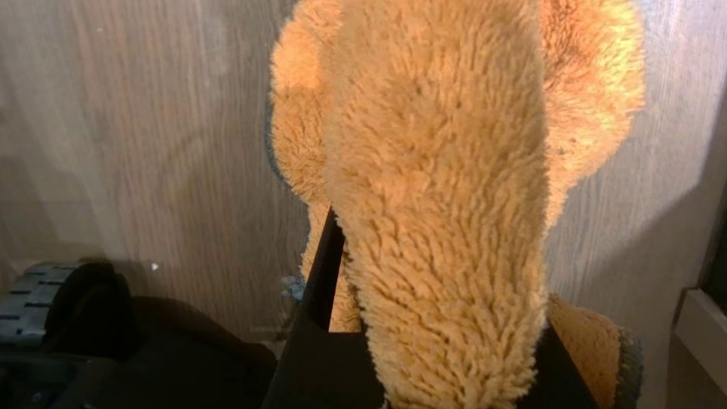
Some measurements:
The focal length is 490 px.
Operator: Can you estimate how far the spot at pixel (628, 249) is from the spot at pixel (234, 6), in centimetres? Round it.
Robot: 45 centimetres
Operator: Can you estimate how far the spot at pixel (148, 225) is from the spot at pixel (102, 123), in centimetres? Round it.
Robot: 11 centimetres
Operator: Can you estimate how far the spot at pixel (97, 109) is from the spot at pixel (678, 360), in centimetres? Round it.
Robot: 69 centimetres
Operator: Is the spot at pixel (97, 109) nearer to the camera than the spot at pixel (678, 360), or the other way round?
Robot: The spot at pixel (97, 109)
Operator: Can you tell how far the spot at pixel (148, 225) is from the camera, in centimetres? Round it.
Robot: 52 centimetres
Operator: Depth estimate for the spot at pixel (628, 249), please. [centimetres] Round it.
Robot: 50 centimetres
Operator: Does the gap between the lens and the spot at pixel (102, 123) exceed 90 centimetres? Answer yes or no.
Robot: No
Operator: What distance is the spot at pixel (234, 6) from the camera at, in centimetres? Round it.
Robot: 41 centimetres
